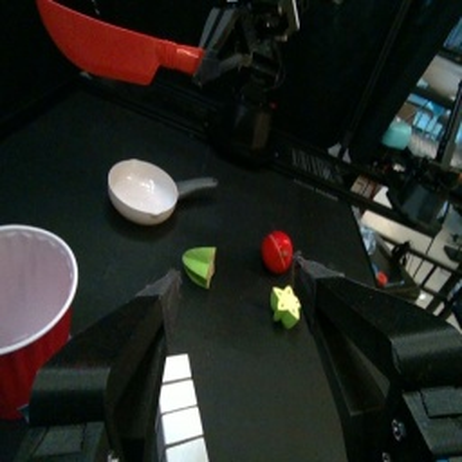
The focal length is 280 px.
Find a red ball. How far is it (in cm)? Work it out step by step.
Pixel: (277, 248)
Opposite edges: (262, 252), (291, 252)
Size in pixels = 291 − 262 = 29 px
Actual size ≈ 5.0 cm
Depth = focal length × actual size ÷ size in pixels = 280 × 5.0 ÷ 29 = 48.3 cm
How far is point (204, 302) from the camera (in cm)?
43.0
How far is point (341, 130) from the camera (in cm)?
92.6
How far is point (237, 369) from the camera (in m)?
0.381
